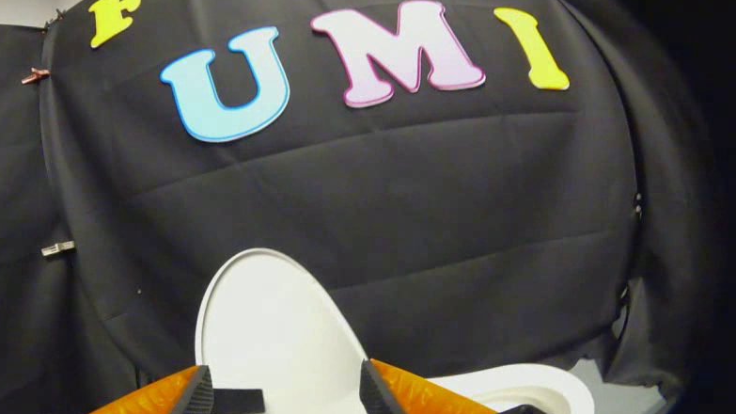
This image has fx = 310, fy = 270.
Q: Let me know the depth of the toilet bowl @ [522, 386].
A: 45.9cm
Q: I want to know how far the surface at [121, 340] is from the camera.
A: 67.1cm
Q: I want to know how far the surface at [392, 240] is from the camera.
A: 72.6cm
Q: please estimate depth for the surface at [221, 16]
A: 62.7cm
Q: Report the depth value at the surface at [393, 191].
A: 71.4cm
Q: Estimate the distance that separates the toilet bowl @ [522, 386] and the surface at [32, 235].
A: 133.6cm
